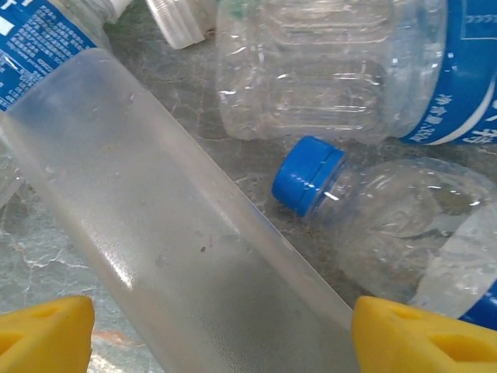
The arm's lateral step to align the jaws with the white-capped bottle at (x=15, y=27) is 3.4 in to the left.
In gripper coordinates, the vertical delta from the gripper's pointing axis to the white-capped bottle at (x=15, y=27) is 2.8 in up.
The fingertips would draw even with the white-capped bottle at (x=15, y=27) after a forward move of 3.4 in.
